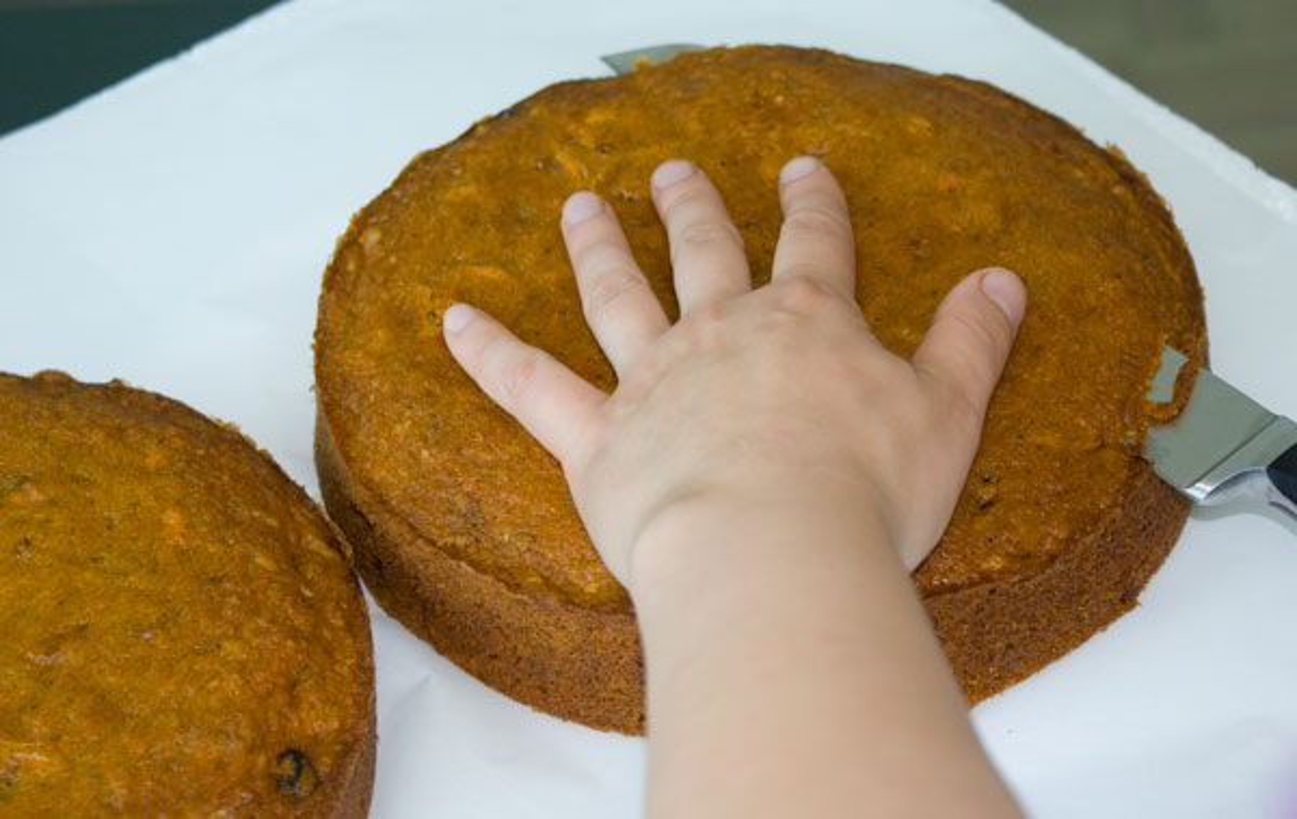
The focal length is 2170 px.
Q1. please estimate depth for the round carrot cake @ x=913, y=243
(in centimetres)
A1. Around 56.5 cm.

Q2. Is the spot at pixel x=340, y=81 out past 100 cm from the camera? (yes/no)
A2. No.

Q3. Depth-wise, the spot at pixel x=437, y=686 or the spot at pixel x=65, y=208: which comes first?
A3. The spot at pixel x=437, y=686.

